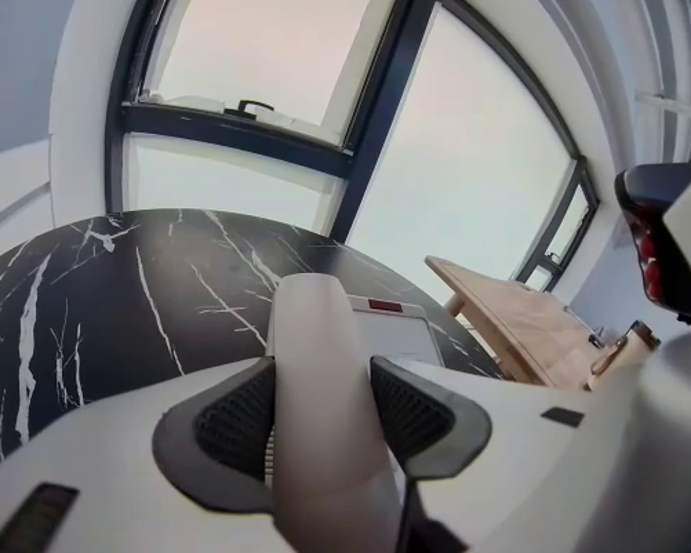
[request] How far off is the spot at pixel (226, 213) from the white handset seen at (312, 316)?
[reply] 42.4 centimetres
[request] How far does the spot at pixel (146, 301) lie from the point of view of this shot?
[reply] 17.1 centimetres
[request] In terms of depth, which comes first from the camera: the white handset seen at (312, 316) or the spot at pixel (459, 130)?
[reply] the white handset seen at (312, 316)
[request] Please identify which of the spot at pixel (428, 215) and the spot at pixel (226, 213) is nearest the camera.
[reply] the spot at pixel (226, 213)
